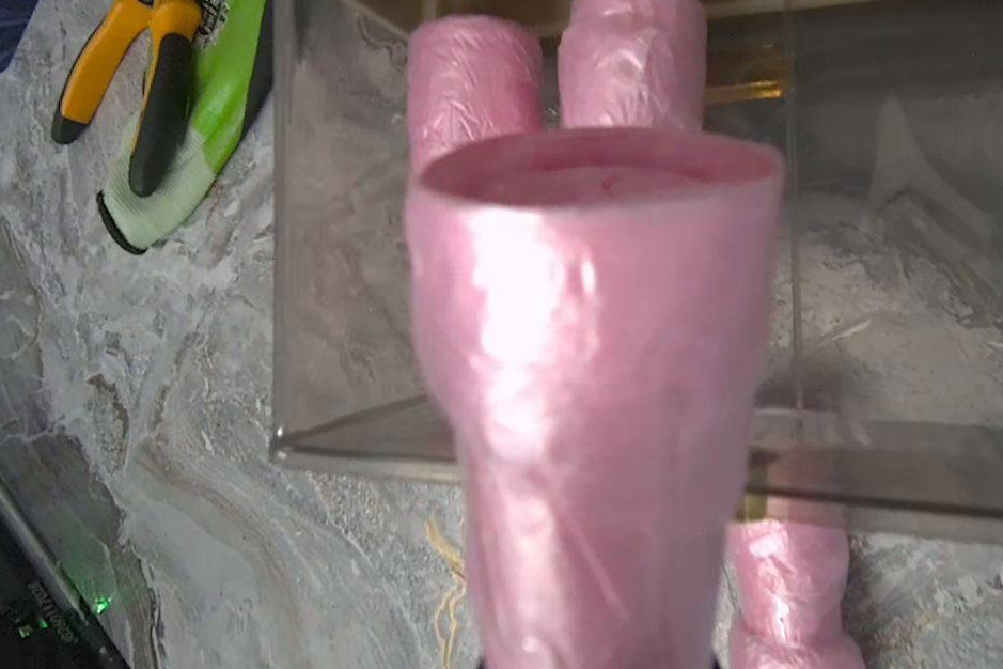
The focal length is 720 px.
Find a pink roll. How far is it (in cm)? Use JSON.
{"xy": [631, 53], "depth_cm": 16.4}
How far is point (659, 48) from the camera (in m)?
0.165
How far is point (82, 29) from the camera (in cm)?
43.8
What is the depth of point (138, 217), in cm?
39.0
